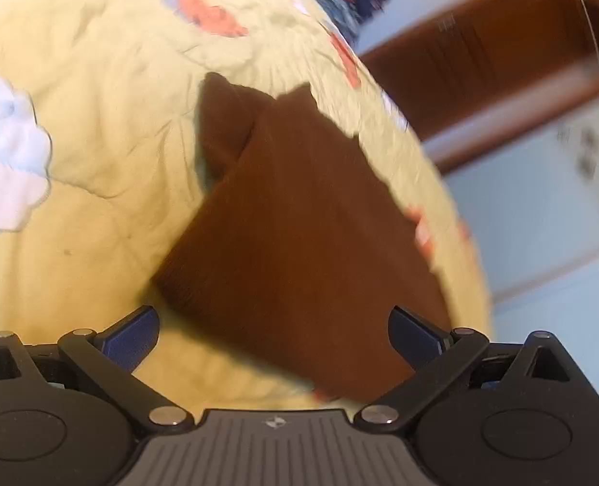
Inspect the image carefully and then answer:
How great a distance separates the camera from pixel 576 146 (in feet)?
3.758

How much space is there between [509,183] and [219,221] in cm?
148.8

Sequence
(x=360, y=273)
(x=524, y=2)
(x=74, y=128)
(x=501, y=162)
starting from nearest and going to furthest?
(x=74, y=128)
(x=360, y=273)
(x=501, y=162)
(x=524, y=2)

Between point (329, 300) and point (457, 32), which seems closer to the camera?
point (329, 300)

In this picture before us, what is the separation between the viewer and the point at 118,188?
6.04 inches

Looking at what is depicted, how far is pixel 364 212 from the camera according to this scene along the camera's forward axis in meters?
0.356

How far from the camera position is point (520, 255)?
111.8 centimetres

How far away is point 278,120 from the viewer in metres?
0.280

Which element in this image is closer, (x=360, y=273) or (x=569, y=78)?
(x=360, y=273)

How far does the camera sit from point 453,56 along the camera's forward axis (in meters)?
2.073

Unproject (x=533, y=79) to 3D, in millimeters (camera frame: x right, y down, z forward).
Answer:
(1766, -1170, 2047)

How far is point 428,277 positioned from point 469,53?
90.20 inches

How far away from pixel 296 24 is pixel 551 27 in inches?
98.83

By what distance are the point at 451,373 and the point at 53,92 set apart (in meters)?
0.192

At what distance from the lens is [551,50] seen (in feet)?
6.043

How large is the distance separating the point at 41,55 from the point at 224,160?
0.129 metres

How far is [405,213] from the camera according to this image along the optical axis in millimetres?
481

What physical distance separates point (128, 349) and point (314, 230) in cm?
18.3

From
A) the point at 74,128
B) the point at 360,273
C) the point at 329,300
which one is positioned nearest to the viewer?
the point at 74,128

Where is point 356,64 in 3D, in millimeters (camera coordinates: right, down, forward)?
(112, -335, 616)

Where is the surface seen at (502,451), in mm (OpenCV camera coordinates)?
(35, 36, 47)

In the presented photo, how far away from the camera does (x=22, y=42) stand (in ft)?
0.386

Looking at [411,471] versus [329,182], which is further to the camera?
[329,182]
